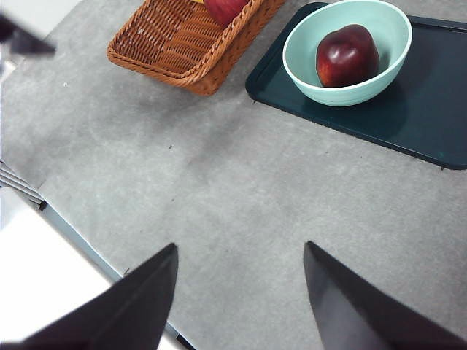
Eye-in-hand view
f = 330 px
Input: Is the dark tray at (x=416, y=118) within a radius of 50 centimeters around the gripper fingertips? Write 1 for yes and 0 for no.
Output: 1
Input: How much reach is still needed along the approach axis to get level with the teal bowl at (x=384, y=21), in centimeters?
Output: It's 26.0 centimeters.
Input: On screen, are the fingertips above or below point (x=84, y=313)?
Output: The fingertips appear above point (x=84, y=313) in the photo.
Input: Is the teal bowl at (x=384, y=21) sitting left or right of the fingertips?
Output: Easy: right.
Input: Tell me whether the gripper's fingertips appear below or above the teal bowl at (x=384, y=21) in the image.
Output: The gripper's fingertips appear below the teal bowl at (x=384, y=21) in the image.
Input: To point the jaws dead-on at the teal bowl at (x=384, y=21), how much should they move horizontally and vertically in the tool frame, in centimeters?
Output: You'd move 14.5 centimeters right and 9.5 centimeters up.
